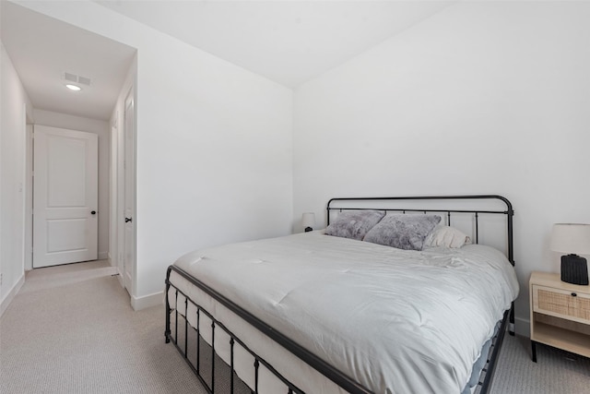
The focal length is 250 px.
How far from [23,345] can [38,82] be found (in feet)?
10.2

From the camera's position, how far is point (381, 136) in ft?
9.38

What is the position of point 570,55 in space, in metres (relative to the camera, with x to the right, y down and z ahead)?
(1.95, -1.00, 1.78)

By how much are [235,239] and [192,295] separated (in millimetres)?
1720

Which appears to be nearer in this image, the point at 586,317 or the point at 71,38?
the point at 586,317

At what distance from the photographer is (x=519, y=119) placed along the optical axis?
1964mm

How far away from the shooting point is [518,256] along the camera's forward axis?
1972mm

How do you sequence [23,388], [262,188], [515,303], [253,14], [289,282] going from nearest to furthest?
[289,282] < [23,388] < [515,303] < [253,14] < [262,188]

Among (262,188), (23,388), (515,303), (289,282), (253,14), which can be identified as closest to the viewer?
(289,282)

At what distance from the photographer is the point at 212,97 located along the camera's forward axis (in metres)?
3.04

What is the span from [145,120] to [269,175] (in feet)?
5.52

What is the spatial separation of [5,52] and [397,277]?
4.04 m

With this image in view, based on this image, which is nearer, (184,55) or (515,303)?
(515,303)

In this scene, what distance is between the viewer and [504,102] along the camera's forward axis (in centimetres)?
204

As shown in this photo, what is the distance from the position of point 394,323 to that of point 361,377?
0.17 meters

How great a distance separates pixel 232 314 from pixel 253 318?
20 cm

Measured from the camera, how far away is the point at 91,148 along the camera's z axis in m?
4.48

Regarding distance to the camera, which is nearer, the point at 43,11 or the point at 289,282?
the point at 289,282

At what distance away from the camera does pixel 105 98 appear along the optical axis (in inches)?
144

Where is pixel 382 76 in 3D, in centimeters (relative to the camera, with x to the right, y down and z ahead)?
(100, -138, 286)

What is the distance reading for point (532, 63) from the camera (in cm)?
192

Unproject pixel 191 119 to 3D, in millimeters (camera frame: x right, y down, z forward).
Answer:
(-1174, -877, 2838)

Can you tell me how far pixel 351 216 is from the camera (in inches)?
105
